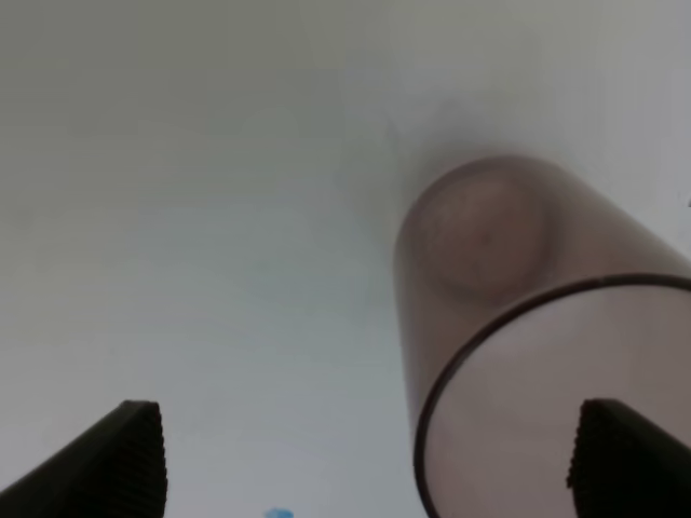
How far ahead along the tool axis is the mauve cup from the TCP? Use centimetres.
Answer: 7.5 cm.
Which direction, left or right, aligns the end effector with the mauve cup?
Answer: Right.
